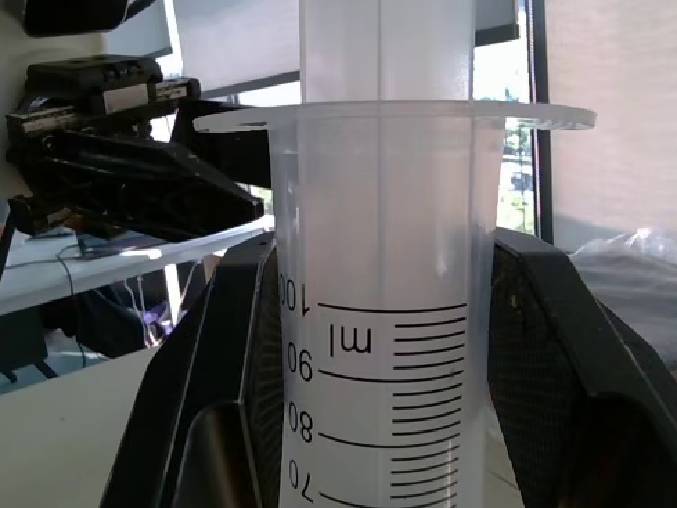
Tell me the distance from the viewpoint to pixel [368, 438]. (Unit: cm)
around 8.4 cm

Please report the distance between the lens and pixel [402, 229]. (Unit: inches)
around 3.0 in

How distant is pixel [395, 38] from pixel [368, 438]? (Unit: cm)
around 5.9 cm

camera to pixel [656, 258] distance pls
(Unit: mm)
around 528 mm

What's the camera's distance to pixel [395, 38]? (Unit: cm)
around 7.5 cm

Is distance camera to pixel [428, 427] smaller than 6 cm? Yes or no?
no

